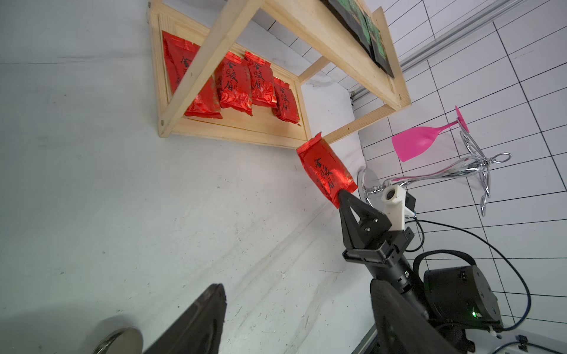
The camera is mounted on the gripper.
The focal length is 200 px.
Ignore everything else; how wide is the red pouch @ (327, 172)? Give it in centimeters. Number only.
5.2
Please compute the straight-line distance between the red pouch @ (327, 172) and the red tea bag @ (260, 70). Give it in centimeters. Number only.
21.5
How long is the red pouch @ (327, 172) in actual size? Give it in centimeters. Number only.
8.1
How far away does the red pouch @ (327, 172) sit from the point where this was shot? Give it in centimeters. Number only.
28.8
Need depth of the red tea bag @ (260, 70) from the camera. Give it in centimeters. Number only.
35.6
